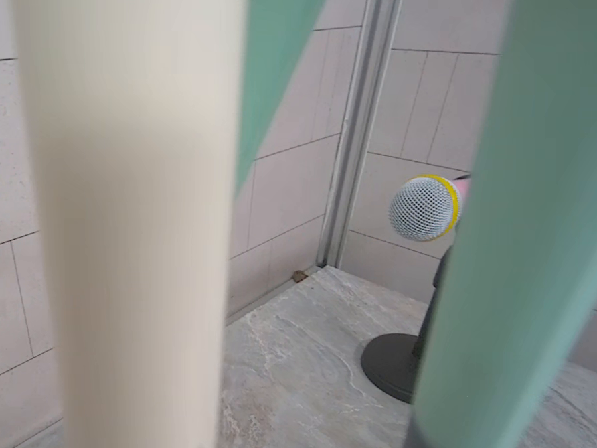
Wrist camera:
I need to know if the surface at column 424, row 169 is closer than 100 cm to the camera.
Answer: Yes
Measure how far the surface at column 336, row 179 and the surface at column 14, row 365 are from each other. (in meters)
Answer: 0.554
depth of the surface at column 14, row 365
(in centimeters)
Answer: 36.0
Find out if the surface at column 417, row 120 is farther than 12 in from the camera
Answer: Yes
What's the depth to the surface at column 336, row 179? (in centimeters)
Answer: 77.9
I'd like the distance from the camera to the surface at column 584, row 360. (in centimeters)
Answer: 70.0
